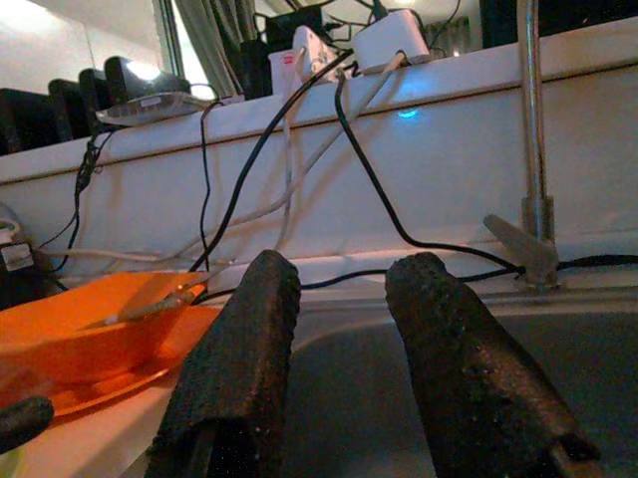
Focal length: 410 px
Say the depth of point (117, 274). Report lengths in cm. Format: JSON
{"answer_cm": 44.6}

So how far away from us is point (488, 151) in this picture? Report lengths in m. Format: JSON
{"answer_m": 0.423}

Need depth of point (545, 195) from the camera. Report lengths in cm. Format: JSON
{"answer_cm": 37.5}

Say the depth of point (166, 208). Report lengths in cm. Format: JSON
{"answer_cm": 53.8}

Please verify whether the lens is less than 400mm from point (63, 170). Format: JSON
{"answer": false}

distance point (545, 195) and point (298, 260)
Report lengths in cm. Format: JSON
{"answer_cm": 28.3}

